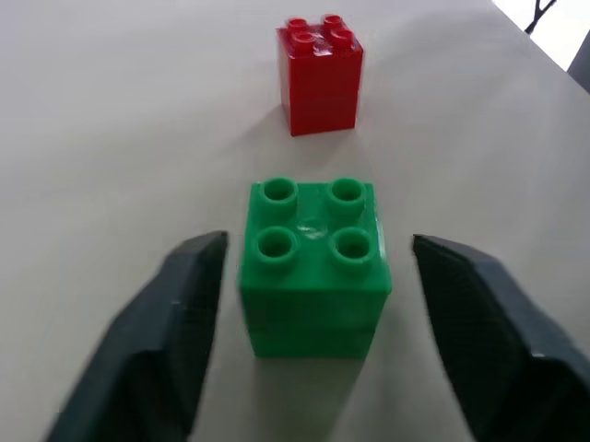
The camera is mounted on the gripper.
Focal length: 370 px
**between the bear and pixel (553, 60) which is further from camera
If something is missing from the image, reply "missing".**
missing

**How far from pixel (348, 45) is pixel (427, 273)? Give it in m.**
0.103

**Give the pixel coordinates of the green cube. If something is missing from the image, reply "missing".**
(313, 267)

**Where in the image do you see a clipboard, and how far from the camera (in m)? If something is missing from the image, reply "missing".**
missing

